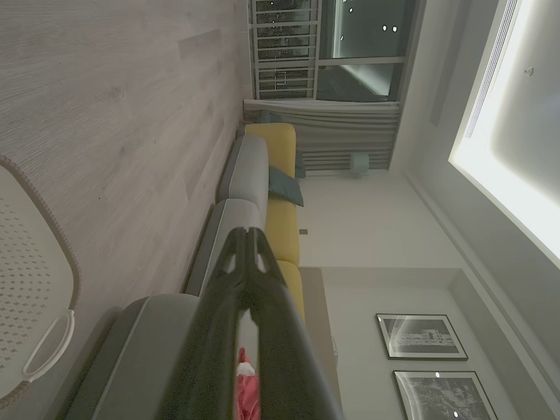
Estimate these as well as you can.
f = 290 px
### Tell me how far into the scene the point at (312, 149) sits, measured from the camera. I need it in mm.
4460 mm

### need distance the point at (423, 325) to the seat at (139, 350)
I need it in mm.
2966 mm

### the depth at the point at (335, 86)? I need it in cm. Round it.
441 cm

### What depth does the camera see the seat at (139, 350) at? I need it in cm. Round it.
67 cm

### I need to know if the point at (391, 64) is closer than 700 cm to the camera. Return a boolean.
true

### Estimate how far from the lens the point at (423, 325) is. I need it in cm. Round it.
293 cm

